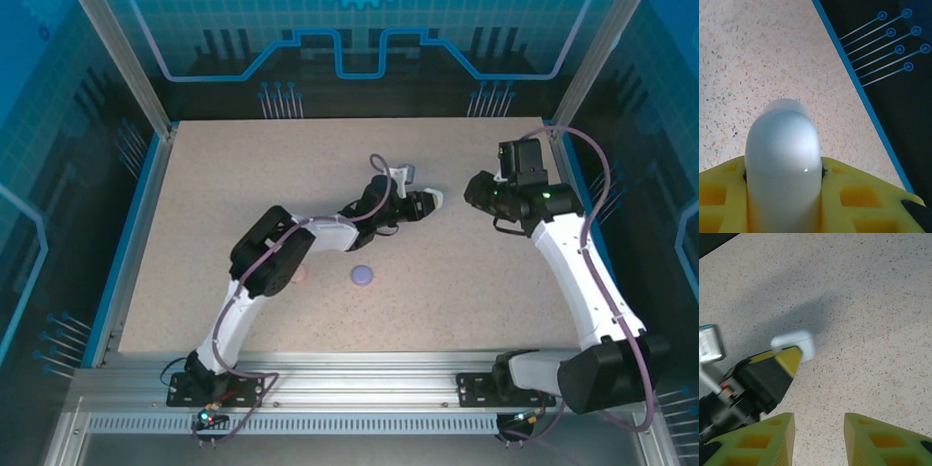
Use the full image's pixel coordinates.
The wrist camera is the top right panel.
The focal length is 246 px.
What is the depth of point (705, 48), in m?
0.210
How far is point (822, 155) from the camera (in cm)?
27.8
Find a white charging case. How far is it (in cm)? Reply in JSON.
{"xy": [783, 163], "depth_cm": 6.0}
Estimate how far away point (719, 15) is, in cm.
24.3
